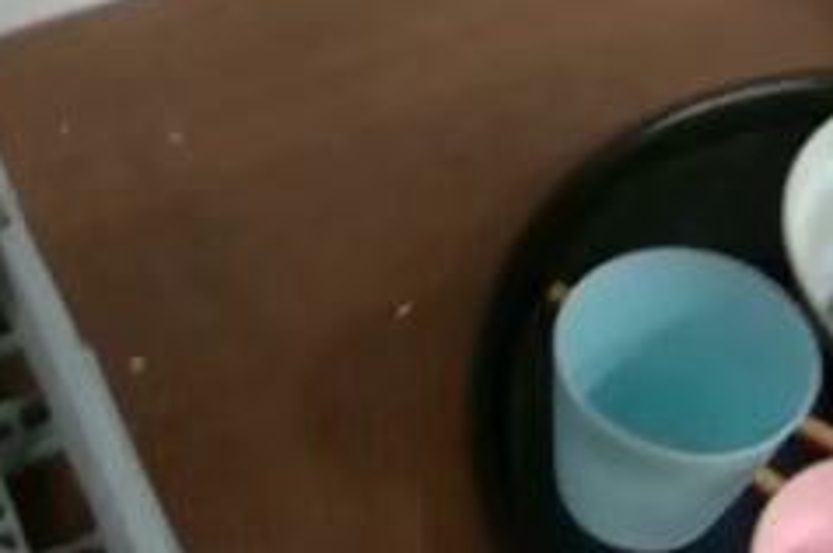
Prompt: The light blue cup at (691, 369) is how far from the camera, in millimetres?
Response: Roughly 380 mm from the viewpoint.

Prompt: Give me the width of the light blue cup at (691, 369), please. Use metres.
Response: Looks like 0.07 m.

